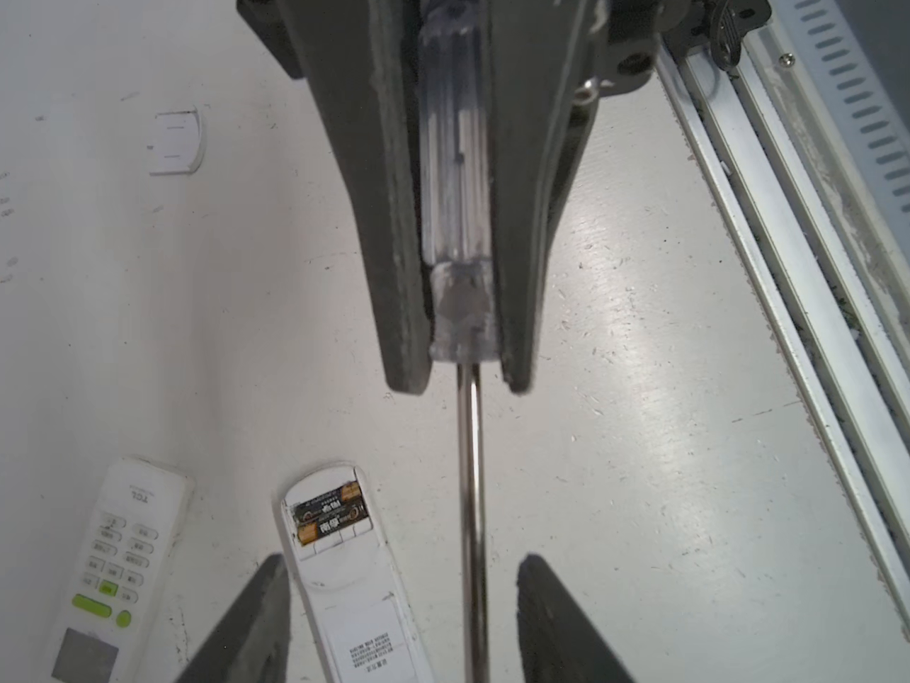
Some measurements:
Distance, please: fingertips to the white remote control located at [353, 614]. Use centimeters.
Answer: 23.9 centimeters.
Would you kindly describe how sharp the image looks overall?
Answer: The image is somewhat soft and slightly hazy rather than crisp.
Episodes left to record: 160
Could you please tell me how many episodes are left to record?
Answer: There are 160 episodes left to record.
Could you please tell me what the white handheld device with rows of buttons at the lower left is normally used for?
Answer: Controlling an appliance remotely
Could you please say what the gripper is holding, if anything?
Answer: The gripper is holding a tool with a clear handle and a thin metal shaft, which looks like a screwdriver.
